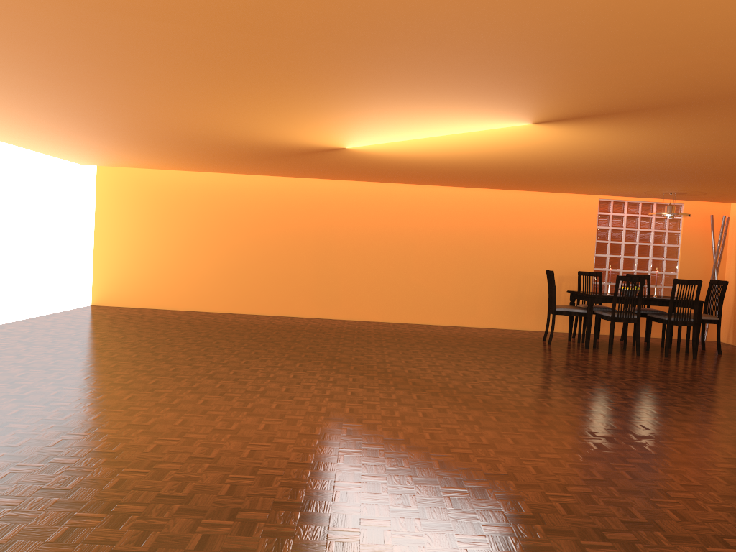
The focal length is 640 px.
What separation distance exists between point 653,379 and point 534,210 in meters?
3.32

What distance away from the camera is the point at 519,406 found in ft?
13.1

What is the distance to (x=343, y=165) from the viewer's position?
6197 millimetres

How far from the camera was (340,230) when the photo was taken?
26.4 feet

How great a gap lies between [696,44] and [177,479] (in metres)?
2.48

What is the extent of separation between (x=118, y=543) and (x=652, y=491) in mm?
2057

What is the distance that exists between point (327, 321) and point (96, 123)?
387 cm

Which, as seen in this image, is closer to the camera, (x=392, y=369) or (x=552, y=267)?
(x=392, y=369)

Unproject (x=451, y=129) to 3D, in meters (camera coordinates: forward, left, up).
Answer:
(4.06, -0.53, 0.93)

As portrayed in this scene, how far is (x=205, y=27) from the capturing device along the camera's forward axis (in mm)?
2361

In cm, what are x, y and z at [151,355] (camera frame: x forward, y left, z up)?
(496, 169, -62)

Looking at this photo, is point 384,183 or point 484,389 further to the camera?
point 384,183

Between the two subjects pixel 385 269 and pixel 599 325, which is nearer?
pixel 599 325

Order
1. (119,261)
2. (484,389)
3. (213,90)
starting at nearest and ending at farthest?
(213,90) < (484,389) < (119,261)

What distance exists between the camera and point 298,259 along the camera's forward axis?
8052 mm

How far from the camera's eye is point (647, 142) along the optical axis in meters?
4.11

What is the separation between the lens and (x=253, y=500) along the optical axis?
2305mm

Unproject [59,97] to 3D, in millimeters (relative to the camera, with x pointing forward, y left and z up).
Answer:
(3763, 1822, 1054)

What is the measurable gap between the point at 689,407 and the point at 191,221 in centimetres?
598

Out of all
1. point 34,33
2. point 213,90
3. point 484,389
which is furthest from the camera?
point 484,389

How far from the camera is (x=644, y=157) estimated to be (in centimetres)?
467

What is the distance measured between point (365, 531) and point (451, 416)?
1610 mm

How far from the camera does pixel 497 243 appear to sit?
8.04 m
